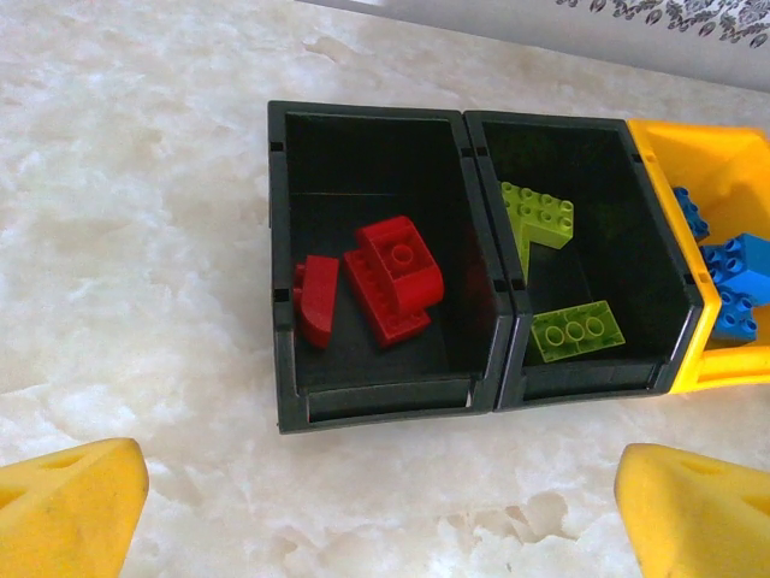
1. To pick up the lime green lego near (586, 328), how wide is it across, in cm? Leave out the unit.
3.1
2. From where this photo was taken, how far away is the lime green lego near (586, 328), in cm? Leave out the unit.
31.0
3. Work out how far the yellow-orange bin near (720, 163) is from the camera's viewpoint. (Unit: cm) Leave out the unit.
35.9
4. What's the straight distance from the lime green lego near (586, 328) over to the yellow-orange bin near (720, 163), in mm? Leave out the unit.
182
